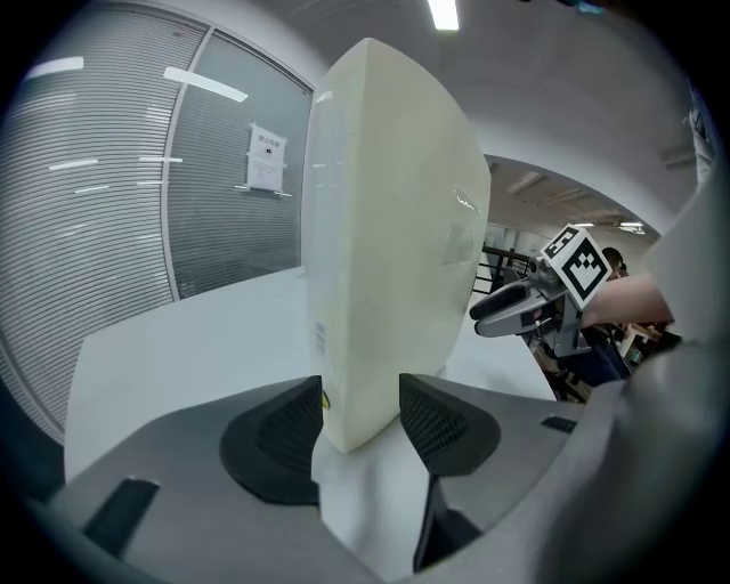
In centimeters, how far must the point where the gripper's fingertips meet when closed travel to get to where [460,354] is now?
30.1

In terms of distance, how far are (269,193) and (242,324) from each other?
1.195 meters

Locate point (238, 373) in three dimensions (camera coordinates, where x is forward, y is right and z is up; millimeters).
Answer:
(226, -196, -130)

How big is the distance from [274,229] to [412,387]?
4.886ft

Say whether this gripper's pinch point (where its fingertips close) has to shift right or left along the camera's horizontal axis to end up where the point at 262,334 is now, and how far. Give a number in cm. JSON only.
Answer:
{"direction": "left", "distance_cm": 21.7}

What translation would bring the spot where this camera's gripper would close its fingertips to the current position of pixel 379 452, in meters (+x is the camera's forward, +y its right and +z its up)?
(0.041, 0.012, -0.126)

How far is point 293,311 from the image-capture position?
1.441ft

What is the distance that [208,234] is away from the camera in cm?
79.6

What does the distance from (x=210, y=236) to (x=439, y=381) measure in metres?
1.262

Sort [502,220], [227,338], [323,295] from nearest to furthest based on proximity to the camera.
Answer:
[323,295] → [227,338] → [502,220]

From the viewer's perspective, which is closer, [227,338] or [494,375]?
[494,375]

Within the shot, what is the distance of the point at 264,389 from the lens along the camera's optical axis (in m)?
0.063

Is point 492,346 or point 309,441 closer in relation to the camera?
point 309,441

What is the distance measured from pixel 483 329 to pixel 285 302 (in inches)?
18.96

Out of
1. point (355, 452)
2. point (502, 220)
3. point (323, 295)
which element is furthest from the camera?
point (502, 220)

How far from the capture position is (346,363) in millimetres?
98

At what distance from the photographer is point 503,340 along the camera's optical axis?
365mm

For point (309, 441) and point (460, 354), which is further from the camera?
point (460, 354)

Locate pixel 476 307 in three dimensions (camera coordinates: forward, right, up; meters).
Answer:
(0.250, 0.187, -0.025)

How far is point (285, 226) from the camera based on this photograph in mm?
1353

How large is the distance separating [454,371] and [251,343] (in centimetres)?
39.0

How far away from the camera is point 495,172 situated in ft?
10.494

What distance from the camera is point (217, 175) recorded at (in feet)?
2.377

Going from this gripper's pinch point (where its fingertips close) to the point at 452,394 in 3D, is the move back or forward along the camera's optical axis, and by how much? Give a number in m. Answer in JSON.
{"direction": "back", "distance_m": 0.047}

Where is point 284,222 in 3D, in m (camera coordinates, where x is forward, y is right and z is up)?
(1.329, -0.652, 0.587)

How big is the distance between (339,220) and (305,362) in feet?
0.888

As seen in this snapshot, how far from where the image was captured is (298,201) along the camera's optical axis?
4.549 ft
